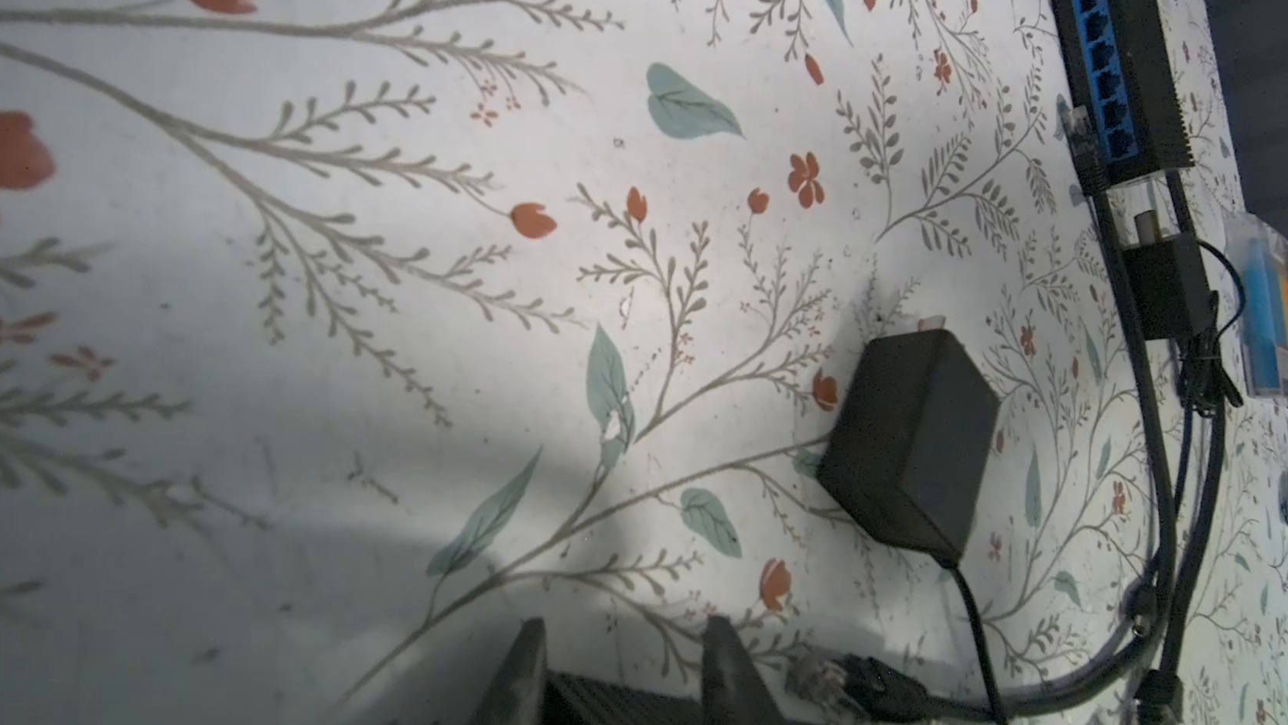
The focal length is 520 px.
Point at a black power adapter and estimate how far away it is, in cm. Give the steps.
Pixel: (908, 441)
Endpoints: (879, 542), (953, 334)
Size in the image = sqrt((953 - 879)^2 + (542 - 334)^2) = 221 px
True size ≈ 6.0 cm
Depth = focal length * true size / size in the image = 520 * 6.0 / 221 = 14.1 cm
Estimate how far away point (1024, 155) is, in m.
0.245
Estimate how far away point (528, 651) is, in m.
0.083
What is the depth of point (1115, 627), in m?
0.241
